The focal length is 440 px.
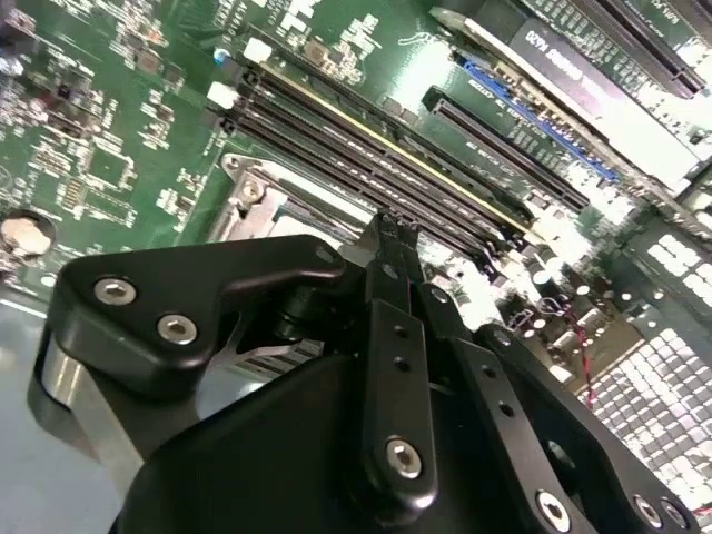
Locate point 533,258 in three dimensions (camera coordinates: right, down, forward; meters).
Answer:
(0.093, -0.003, 0.229)

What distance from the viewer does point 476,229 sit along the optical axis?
0.21m

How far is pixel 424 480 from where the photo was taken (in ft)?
0.20

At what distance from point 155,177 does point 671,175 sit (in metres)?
0.19

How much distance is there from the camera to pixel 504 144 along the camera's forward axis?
7.21 inches

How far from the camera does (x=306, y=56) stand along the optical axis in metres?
0.17

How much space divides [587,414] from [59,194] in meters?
0.22

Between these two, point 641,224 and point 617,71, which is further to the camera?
point 641,224

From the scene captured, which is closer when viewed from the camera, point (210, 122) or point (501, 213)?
point (210, 122)

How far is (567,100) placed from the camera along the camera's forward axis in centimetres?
11.6

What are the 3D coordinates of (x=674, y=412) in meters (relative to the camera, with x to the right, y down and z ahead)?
(0.144, 0.067, 0.196)

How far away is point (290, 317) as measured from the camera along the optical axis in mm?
109

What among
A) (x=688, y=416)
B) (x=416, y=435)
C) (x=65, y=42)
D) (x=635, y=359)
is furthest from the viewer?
(x=635, y=359)

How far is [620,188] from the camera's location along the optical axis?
8.27 inches

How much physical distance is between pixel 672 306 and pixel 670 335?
0.046 ft

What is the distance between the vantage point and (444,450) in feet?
0.26

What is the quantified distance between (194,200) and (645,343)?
0.751 feet

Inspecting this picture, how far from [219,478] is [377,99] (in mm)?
158

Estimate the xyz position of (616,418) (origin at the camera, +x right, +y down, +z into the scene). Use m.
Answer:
(0.130, 0.077, 0.215)

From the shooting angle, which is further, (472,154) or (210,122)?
(472,154)

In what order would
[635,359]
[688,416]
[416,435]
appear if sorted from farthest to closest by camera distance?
[635,359] → [688,416] → [416,435]

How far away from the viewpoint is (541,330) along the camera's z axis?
0.25 meters

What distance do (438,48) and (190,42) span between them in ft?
0.31
